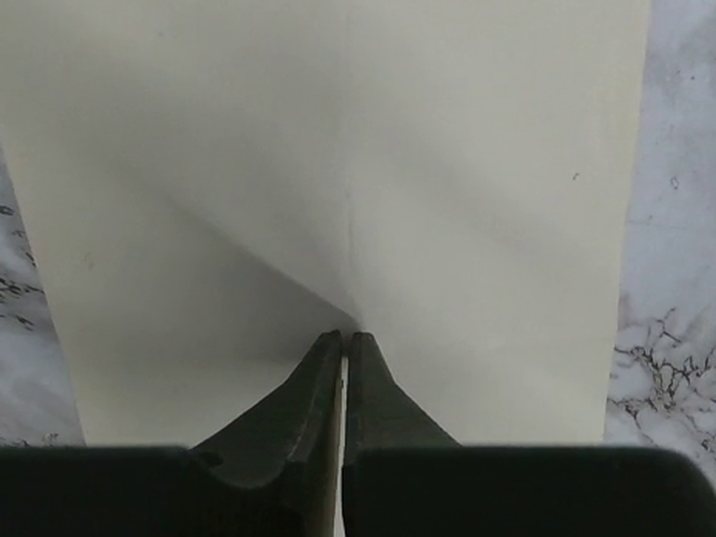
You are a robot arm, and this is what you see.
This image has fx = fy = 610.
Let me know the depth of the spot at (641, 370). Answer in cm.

Somewhere near 17.9 cm.

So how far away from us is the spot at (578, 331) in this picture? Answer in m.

It's about 0.168 m away.

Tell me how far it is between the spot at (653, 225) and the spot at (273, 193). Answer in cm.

Estimated: 10.2 cm.

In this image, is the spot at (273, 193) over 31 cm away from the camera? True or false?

False

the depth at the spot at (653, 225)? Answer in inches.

Its depth is about 6.3 in.

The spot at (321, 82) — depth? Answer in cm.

Looks like 12.8 cm.

